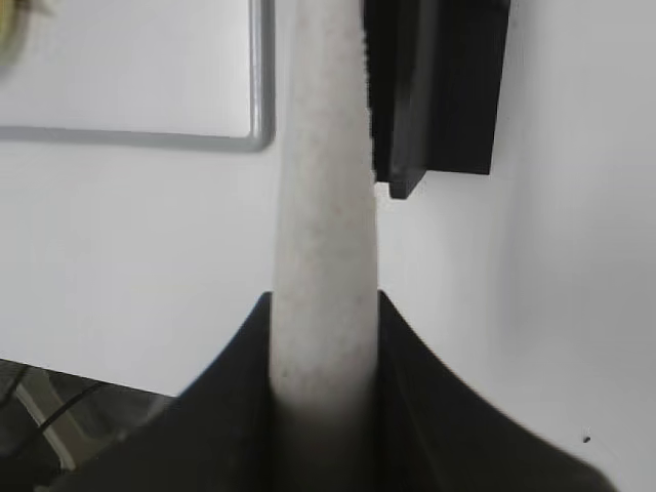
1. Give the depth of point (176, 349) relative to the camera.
Around 32.2 cm
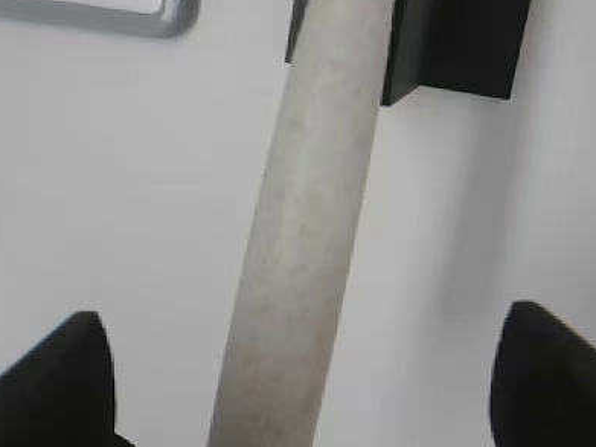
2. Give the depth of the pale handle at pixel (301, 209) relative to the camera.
Around 12.5 cm
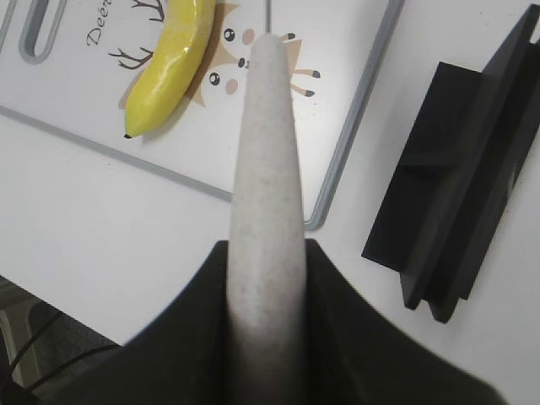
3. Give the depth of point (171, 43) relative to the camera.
Around 32.7 cm
